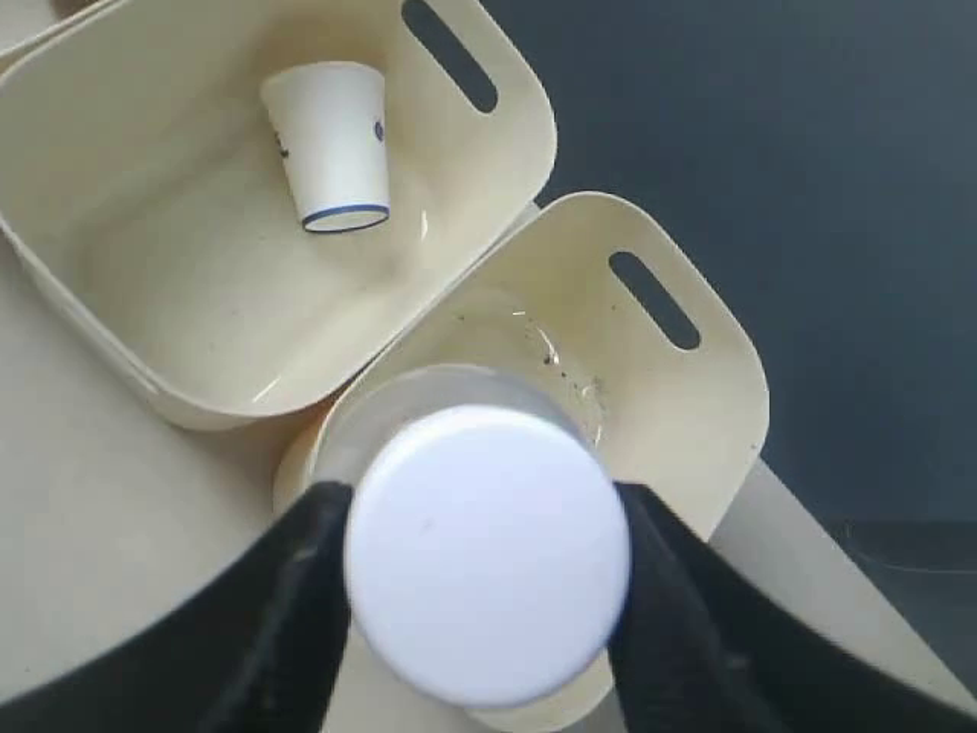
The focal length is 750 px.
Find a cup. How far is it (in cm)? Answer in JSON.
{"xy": [328, 145], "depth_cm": 43.3}
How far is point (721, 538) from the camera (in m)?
0.570
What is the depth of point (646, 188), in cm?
86.0
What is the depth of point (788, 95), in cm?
68.4
